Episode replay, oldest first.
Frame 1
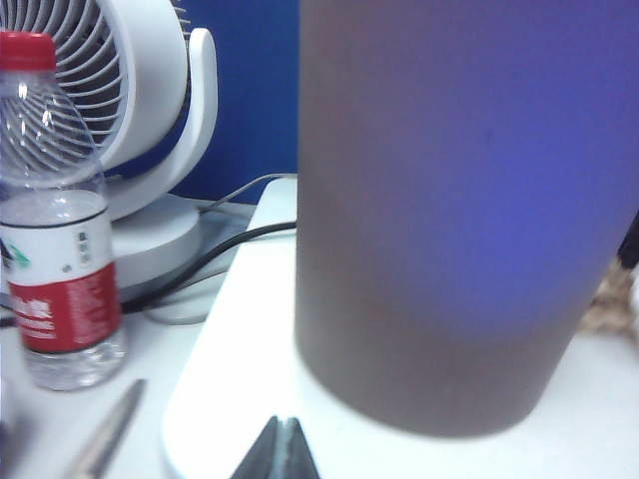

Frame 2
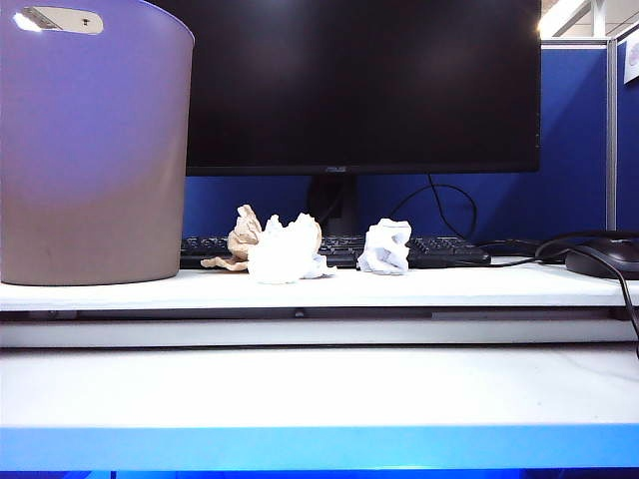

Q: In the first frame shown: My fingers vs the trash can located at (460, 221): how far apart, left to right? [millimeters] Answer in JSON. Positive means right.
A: {"right_mm": 63}
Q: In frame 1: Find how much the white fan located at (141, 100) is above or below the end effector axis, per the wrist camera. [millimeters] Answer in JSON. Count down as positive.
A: {"down_mm": -6}
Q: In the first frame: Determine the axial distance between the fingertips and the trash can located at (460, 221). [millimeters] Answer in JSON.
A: {"estimate_mm": 106}
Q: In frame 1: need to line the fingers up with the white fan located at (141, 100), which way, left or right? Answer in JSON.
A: {"estimate": "left"}
